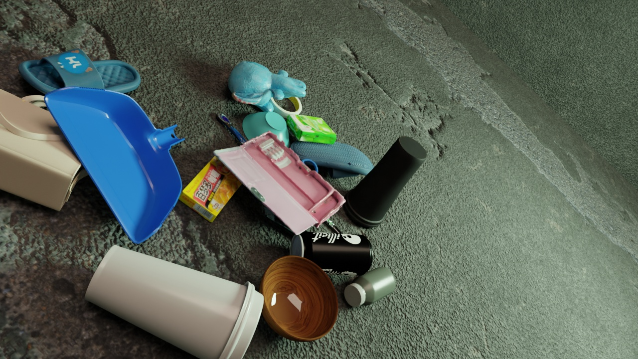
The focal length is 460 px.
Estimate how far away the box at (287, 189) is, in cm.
90.6
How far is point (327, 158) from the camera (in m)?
1.061
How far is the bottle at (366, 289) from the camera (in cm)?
91.3
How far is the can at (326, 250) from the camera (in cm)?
87.8
